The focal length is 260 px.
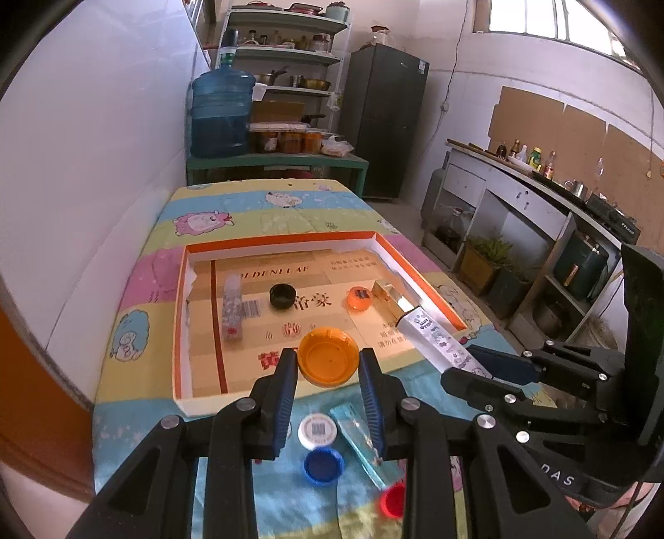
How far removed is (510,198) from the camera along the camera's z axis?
0.964 m

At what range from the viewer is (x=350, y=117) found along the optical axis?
178.2 cm

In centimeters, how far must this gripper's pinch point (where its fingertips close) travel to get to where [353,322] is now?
15.9

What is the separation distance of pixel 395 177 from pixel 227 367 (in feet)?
7.863

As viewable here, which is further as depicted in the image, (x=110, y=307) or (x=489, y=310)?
(x=489, y=310)

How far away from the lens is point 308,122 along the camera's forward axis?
186.6 centimetres

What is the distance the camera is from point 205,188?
58.6 cm

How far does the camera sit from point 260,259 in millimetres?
356

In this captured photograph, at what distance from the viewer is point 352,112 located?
68.79 inches

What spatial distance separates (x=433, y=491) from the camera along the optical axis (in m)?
0.043

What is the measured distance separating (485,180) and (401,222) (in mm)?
907

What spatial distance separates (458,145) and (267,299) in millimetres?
1446

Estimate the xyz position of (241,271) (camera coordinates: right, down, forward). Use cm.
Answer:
(-11.8, -2.5, 33.0)

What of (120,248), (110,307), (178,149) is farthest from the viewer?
(178,149)

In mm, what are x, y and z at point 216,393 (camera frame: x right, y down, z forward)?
(-99, 91, 194)

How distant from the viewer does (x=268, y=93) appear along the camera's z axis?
5.404ft

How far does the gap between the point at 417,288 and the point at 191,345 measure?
0.288 metres

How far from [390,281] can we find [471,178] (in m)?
1.243

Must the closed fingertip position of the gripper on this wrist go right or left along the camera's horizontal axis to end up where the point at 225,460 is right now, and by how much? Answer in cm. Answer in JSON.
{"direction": "left", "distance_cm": 2.7}

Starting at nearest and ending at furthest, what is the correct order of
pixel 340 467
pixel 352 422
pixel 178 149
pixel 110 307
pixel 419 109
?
pixel 340 467 → pixel 352 422 → pixel 110 307 → pixel 178 149 → pixel 419 109

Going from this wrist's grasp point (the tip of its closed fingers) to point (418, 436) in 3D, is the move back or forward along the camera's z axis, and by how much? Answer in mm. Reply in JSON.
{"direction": "back", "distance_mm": 68}

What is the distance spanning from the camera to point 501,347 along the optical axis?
28.8 cm

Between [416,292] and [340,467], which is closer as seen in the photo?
[340,467]

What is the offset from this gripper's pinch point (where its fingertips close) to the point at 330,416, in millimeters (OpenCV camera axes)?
(2, 70, 62)

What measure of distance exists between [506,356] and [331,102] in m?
2.201

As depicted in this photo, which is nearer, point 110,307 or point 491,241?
point 110,307

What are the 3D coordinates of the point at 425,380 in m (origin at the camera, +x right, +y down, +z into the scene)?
(0.100, 0.094, 0.237)
